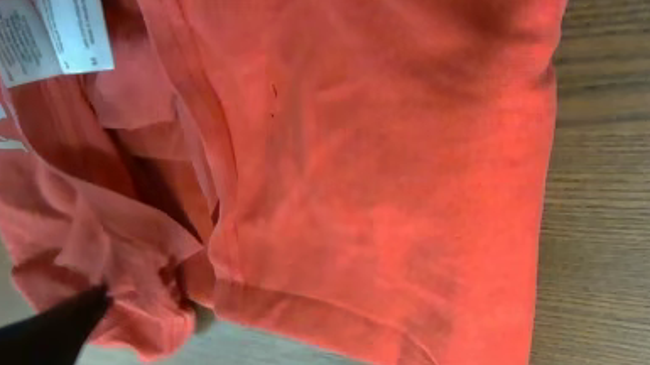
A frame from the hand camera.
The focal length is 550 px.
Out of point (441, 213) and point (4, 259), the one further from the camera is point (4, 259).
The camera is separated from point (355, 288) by 222 mm.
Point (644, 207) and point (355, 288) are 111 mm apart.
